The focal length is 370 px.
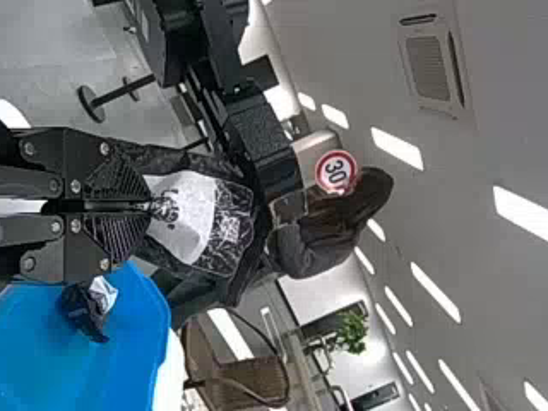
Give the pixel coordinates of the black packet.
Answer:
(189, 214)

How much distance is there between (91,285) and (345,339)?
885.0 cm

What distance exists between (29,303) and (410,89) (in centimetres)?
368.3

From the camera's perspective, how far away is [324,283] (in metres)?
9.926

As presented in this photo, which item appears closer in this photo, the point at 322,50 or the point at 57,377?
the point at 57,377

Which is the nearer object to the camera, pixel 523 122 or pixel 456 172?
pixel 523 122

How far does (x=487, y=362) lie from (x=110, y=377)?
5381mm

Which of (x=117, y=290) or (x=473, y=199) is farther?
(x=473, y=199)

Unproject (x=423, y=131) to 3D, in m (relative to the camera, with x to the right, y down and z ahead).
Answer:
(1.482, -0.741, 3.707)

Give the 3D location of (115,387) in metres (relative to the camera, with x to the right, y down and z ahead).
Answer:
(-0.212, 0.244, 0.490)

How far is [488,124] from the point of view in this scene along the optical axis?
8.848 feet

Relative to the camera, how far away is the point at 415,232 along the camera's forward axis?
5.117m

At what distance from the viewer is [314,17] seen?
537.9cm

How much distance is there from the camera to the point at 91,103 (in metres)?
3.020

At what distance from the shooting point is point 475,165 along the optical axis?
309.2 cm

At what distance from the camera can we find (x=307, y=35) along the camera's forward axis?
600.3 cm

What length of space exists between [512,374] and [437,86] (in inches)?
130.84

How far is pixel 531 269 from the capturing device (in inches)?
118.85
